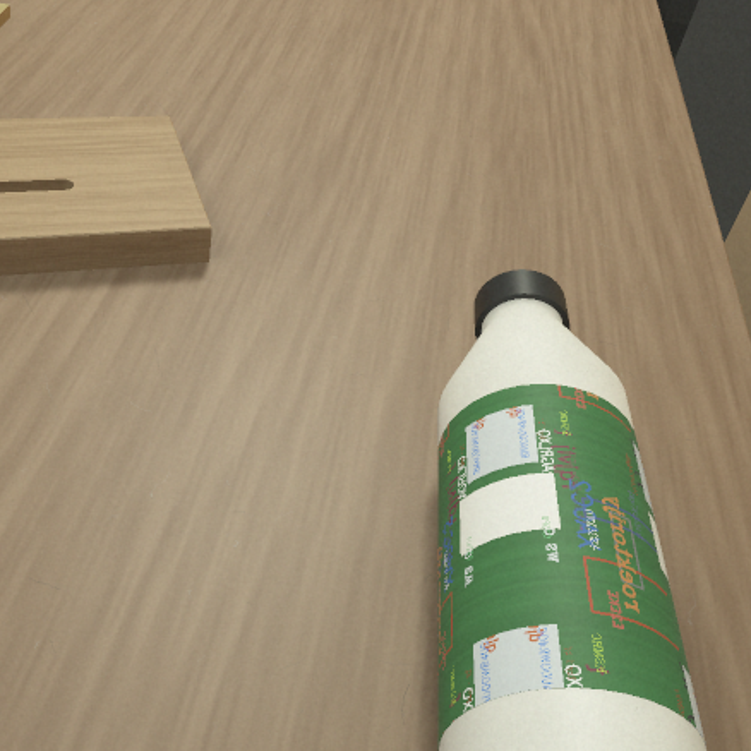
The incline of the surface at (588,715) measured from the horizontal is 10 degrees.
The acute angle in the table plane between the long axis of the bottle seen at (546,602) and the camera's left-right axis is 87 degrees.
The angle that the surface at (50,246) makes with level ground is 89 degrees.
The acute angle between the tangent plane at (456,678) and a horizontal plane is 73 degrees.
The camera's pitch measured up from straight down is 49 degrees.
